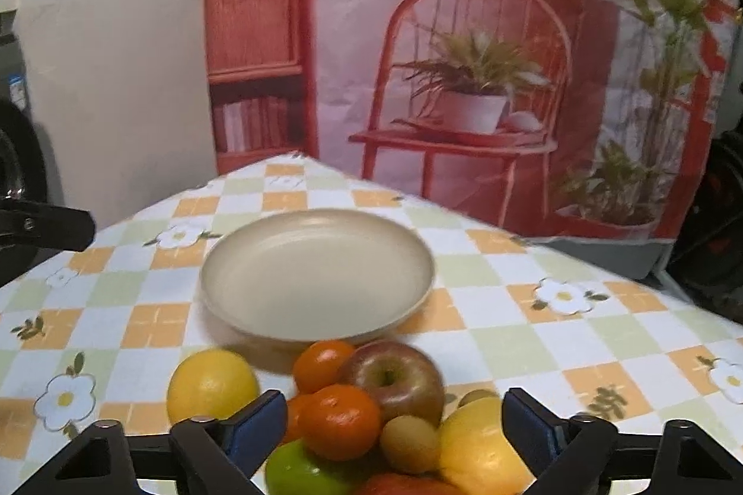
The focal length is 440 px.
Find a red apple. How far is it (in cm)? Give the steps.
Position in the image: (393, 373)
Edge pixels: (346, 376), (444, 385)
Apparent size = sqrt((444 - 346)^2 + (385 - 376)^2) = 98 px
Actual size ≈ 5.2 cm
Distance = focal length * actual size / apparent size = 440 * 5.2 / 98 = 23.3 cm
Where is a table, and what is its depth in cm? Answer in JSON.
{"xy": [621, 352], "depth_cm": 32.9}
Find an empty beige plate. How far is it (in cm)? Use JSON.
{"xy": [318, 272], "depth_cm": 38.7}
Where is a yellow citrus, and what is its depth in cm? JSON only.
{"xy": [212, 384], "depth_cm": 22.1}
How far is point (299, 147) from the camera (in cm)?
84.4
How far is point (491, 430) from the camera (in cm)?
20.6
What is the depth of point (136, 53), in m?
0.895
